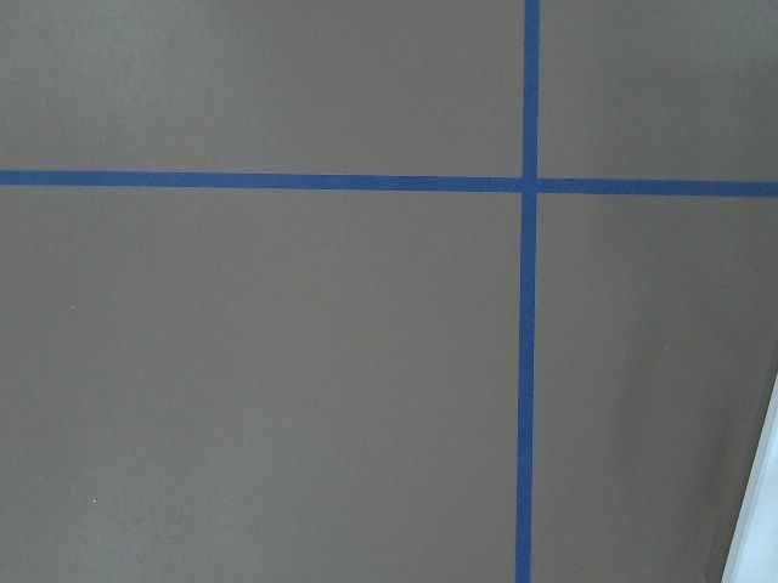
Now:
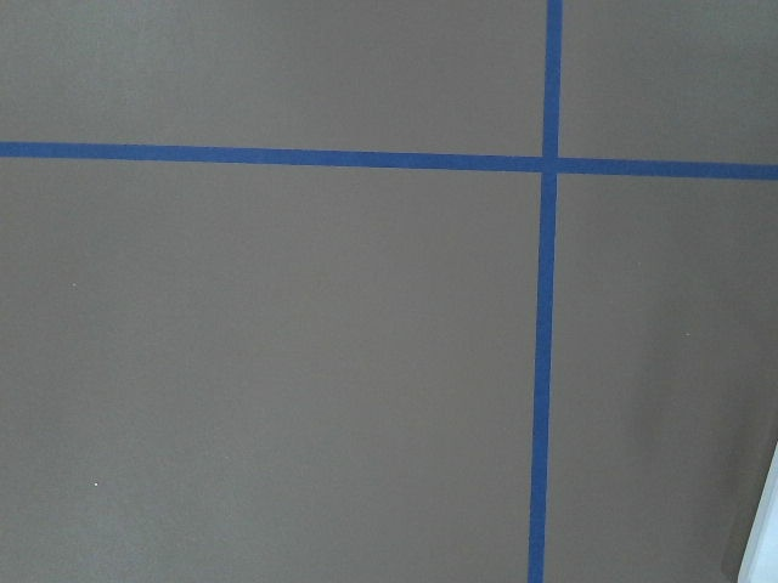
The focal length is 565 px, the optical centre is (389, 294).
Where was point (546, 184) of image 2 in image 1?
[526, 203]
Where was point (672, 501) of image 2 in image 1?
[655, 508]
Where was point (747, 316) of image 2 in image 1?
[722, 327]
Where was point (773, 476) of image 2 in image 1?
[752, 483]
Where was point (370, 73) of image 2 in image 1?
[355, 99]
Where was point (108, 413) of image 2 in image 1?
[107, 431]
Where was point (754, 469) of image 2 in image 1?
[733, 476]
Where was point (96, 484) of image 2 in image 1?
[96, 500]
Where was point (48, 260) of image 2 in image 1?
[47, 284]
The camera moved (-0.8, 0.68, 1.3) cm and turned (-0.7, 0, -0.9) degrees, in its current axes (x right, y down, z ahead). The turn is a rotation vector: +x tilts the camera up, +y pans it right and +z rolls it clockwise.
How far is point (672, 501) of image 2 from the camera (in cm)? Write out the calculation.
Same point in image 1: (655, 508)
Lens distortion: small
Without the rotation = (655, 508) rotated by (0.7, 0, 0.9) degrees = (650, 504)
Shift in x = 650 - 672 = -22 px
Pixels from centre = 650 - 389 = 261 px
Depth = (focal length × move right - pixels from centre × move ahead) / shift = (565 × (-0.8) - 261 × 1.3) / (-22) = (-452 - 339.3) / (-22) = -791.3 / (-22) = 36.0 cm
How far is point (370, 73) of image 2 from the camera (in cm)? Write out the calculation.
Same point in image 1: (355, 99)
Lens distortion: small
Without the rotation = (355, 99) rotated by (0.7, 0, 0.9) degrees = (358, 91)
Shift in y = 91 - 73 = 18 px
Pixels from centre = 91 - 294 = -203 px
Depth = (focal length × move down - pixels from centre × move ahead) / shift = (565 × 0.68 - (-203) × 1.3) / 18 = (384.2 - (-263.9)) / 18 = 648.1 / 18 = 36.0 cm
